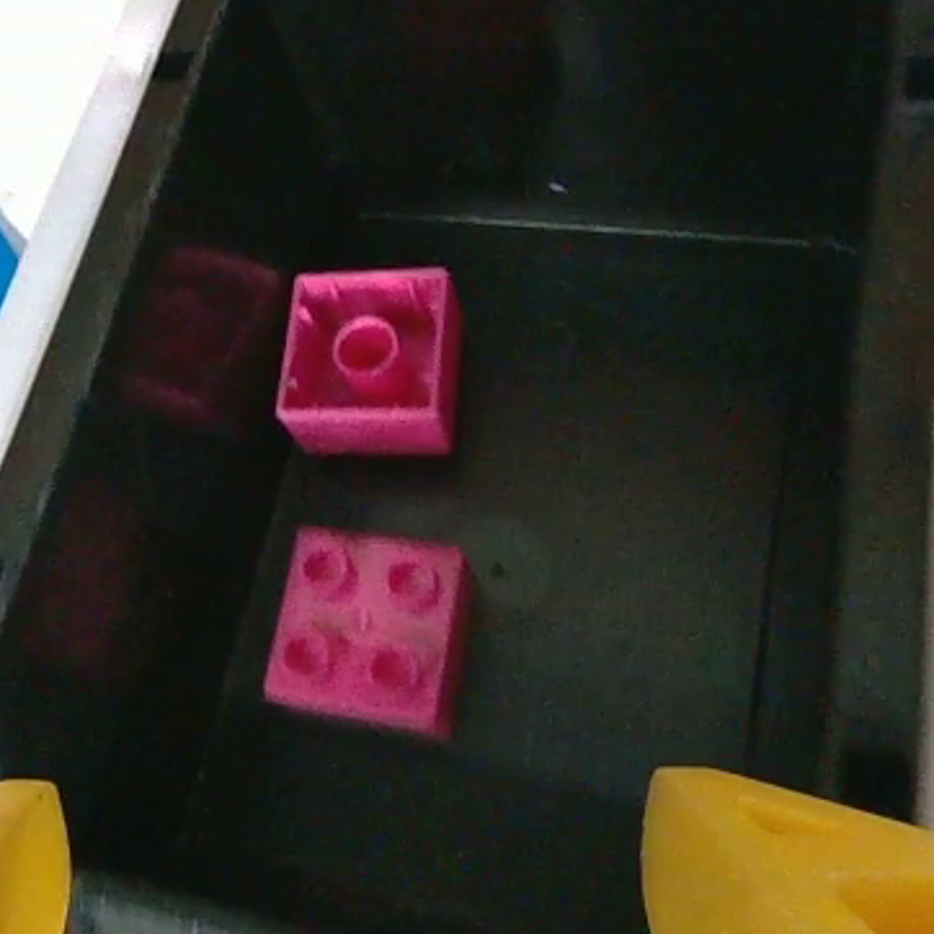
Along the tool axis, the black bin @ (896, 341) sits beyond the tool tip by 4.5 cm.
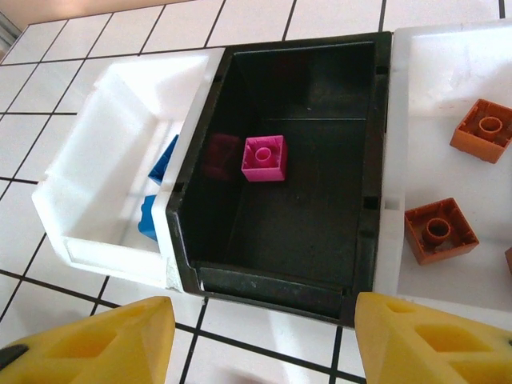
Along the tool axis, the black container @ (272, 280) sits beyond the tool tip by 7.8 cm.
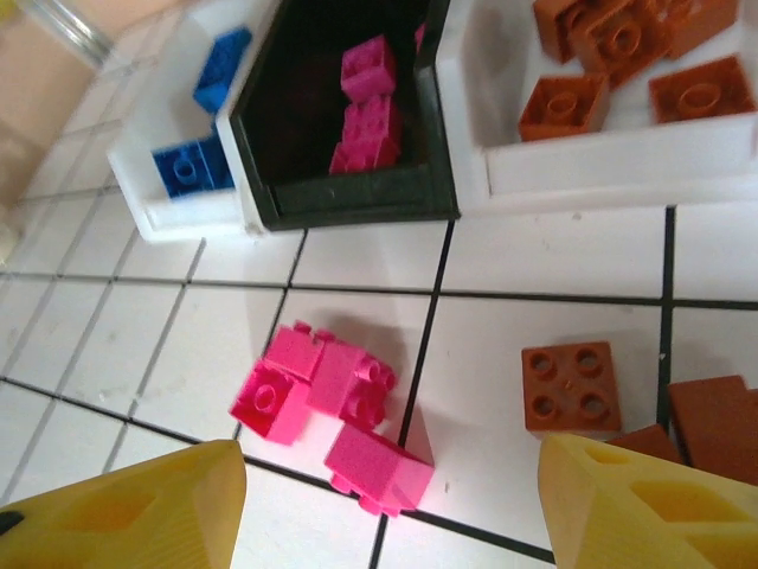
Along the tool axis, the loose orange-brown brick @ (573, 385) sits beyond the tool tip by 6.6 cm.
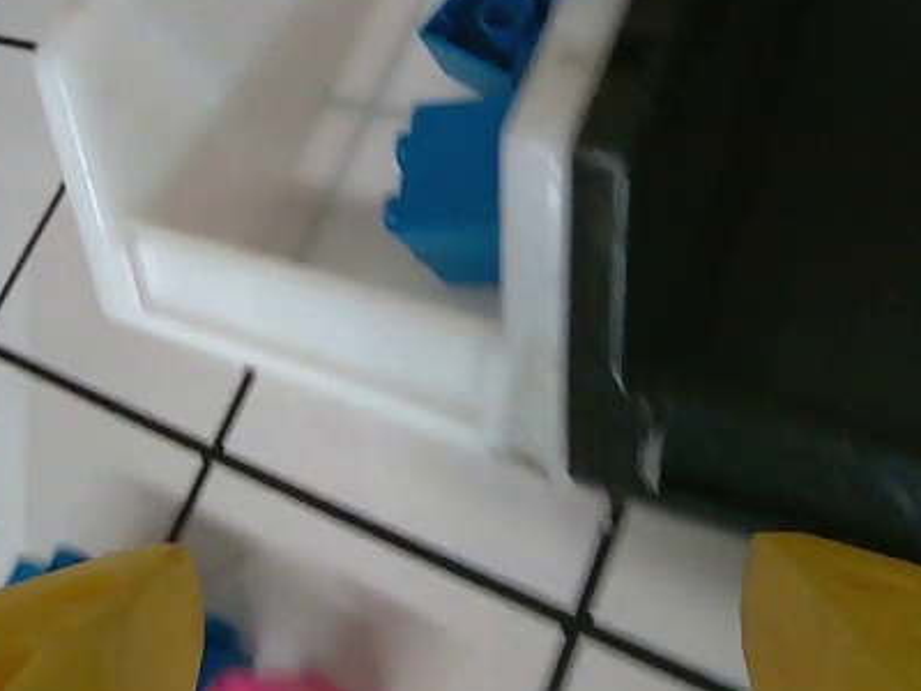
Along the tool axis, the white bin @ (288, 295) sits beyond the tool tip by 9.2 cm.
